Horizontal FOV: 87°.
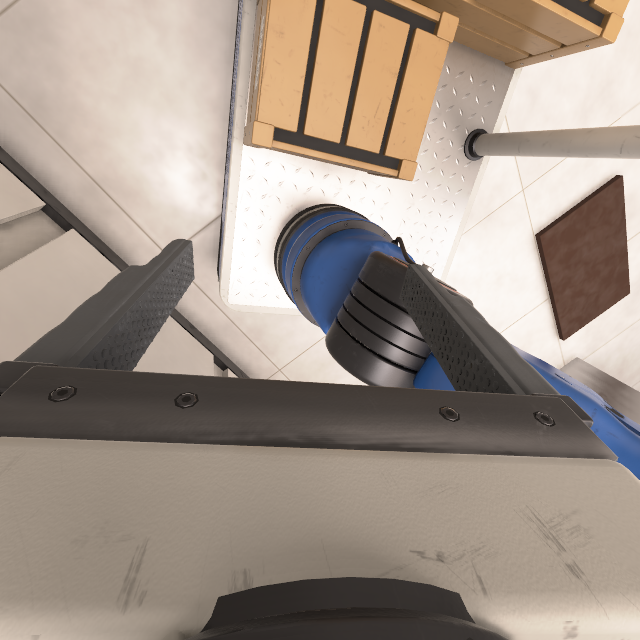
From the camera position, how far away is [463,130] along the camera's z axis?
0.680m

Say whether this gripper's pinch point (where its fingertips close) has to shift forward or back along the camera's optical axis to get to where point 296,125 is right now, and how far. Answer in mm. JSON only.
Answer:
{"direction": "forward", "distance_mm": 272}

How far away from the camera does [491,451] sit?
0.069 meters

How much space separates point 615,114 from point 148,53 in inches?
53.72

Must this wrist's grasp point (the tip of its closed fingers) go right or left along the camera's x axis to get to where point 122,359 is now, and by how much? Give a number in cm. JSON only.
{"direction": "left", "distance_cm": 5.8}

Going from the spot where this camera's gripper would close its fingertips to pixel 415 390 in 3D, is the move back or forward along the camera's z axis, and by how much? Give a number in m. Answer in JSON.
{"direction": "back", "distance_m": 0.123}

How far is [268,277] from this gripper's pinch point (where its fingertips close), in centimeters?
50.5

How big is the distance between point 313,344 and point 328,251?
66.6 cm

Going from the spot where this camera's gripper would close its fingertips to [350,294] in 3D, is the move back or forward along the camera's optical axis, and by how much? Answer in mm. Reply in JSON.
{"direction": "forward", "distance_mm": 203}

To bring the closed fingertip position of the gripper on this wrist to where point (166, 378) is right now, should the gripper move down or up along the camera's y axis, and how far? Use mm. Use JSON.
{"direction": "down", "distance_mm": 43}

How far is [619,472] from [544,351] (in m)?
1.723

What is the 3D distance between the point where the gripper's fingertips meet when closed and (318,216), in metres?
0.396

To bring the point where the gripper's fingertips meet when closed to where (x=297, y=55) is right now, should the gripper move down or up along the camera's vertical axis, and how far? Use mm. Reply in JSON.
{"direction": "up", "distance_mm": 319}

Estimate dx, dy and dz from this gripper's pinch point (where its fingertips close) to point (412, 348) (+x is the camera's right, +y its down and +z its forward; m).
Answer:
(0.111, 0.061, 0.157)

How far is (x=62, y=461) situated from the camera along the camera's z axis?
54 mm

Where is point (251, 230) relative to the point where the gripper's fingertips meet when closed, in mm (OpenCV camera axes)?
(-121, -143, 441)

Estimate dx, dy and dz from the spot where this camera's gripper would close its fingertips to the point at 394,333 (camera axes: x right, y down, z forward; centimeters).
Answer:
(9.1, 4.5, 15.4)

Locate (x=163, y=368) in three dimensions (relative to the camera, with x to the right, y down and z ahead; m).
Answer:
(-0.315, 0.097, 0.673)

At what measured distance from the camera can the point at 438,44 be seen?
48.4 cm

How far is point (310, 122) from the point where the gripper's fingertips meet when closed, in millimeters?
374
